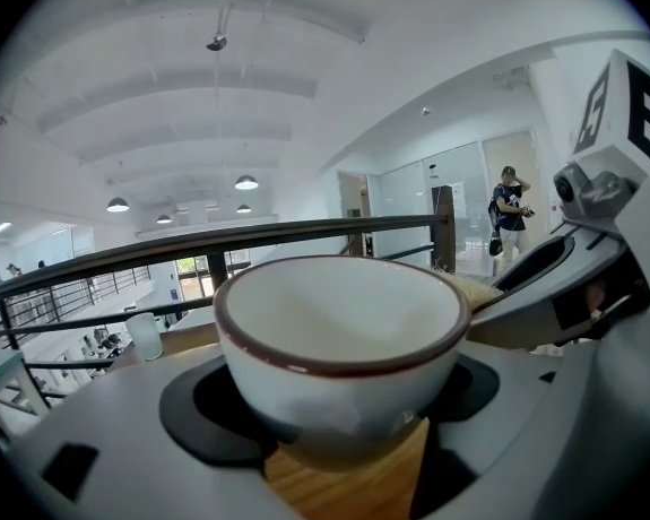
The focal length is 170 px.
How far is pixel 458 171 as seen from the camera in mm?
2571

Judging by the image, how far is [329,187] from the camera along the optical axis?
3555mm

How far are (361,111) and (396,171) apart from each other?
2408 millimetres

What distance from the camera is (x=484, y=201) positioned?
2295 millimetres

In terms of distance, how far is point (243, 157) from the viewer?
3855mm

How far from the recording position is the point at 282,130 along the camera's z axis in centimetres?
335.4

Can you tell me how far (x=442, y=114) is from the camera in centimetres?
217.1

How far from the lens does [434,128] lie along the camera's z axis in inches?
97.37

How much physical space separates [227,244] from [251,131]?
13.285 feet

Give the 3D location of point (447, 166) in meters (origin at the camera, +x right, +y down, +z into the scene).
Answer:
(2.480, -1.913, 2.745)

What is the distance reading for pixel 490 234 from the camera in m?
2.323

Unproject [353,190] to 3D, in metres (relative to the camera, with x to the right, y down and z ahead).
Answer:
(0.684, -1.708, 3.960)

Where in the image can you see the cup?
(340,331)

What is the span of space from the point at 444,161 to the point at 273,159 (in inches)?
168.47

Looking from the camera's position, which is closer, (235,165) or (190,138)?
(190,138)

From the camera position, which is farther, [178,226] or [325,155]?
[178,226]

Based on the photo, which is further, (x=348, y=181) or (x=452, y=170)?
(x=348, y=181)

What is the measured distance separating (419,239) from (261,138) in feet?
14.304
